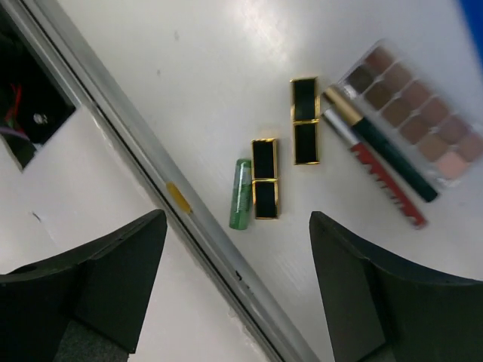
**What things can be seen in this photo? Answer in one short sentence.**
There are black cases with gold edges, a small green tube, a palette of brownish colours, two pen-like sticks, a metal rail and two dark gripper fingers on a white surface.

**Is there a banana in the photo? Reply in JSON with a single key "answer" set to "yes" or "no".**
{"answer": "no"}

**Distance of the gold-edged black rectangular cases at 264,179 from the gripper fingertips, in centimeters?**
12.7

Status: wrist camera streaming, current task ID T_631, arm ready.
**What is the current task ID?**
T_631

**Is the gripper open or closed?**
The gripper is open.

